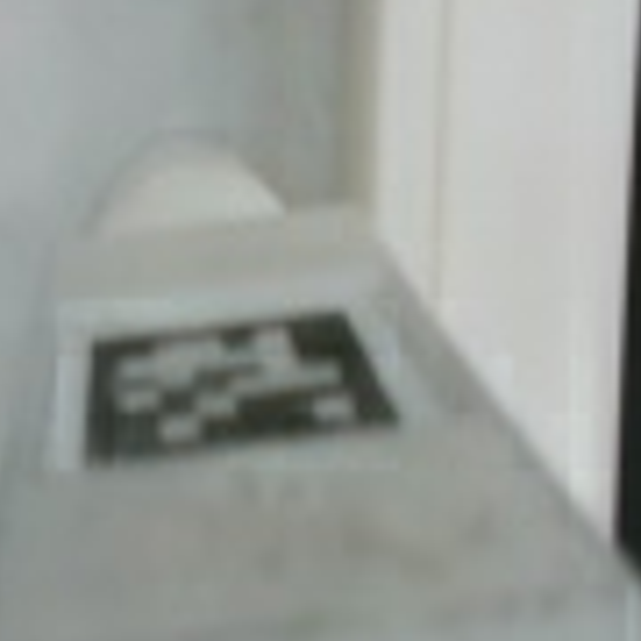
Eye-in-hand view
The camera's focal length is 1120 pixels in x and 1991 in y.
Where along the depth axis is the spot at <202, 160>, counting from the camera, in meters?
0.132
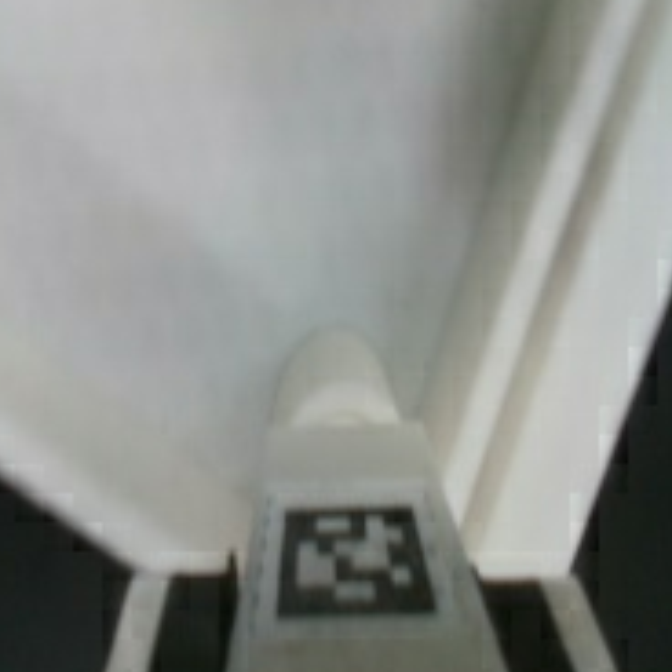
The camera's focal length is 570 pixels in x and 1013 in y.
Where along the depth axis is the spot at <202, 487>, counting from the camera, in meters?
0.147
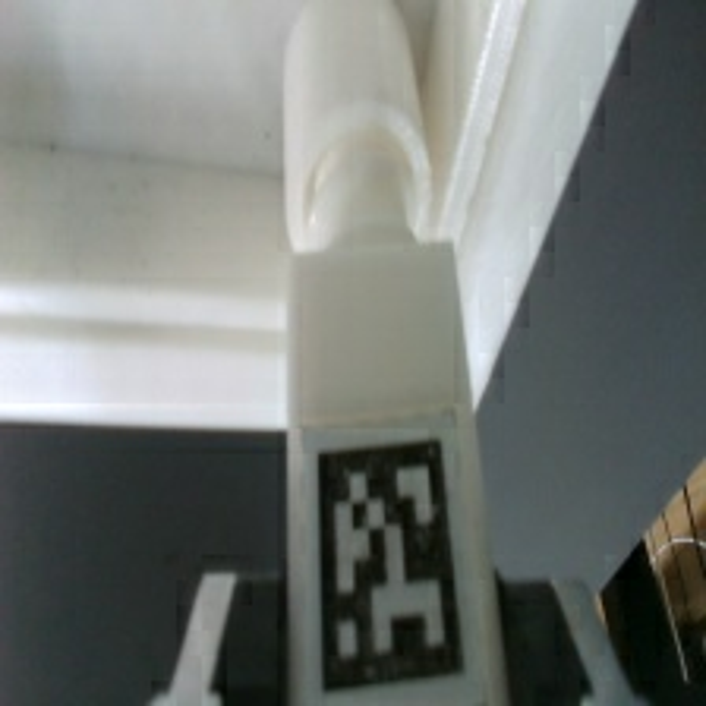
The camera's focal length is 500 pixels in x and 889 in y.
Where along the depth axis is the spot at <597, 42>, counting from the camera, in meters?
0.099
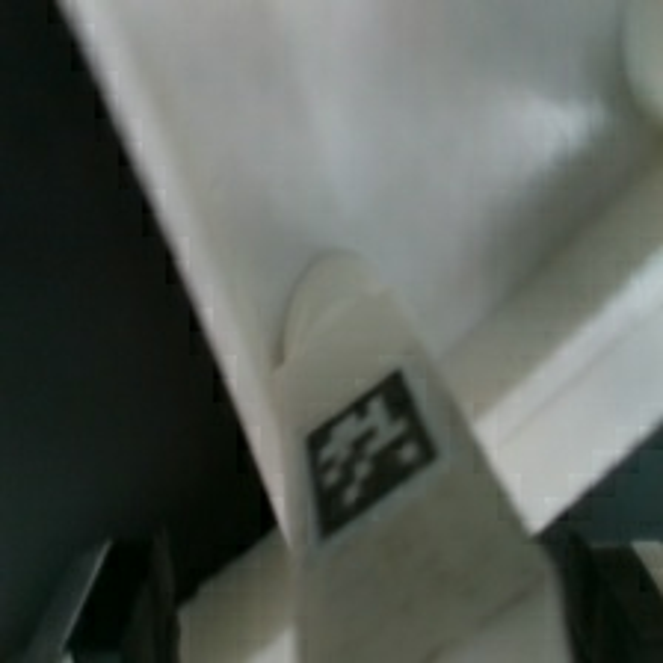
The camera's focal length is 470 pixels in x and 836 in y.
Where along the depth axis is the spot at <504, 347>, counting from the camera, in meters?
0.137
